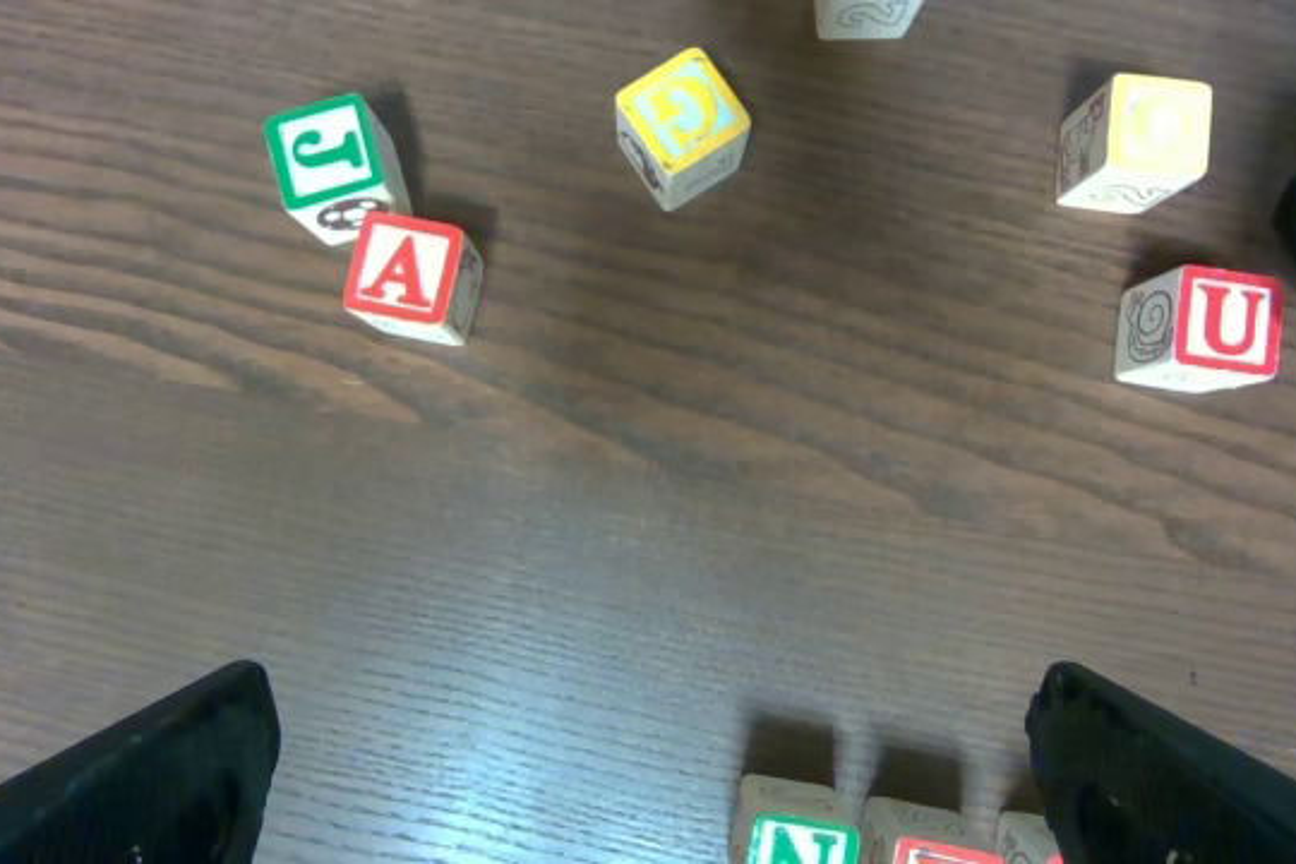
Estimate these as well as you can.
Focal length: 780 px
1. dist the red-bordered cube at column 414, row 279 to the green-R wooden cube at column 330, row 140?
4.9 cm
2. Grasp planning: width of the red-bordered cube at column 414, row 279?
3.7 cm
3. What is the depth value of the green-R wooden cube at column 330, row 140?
22.6 cm
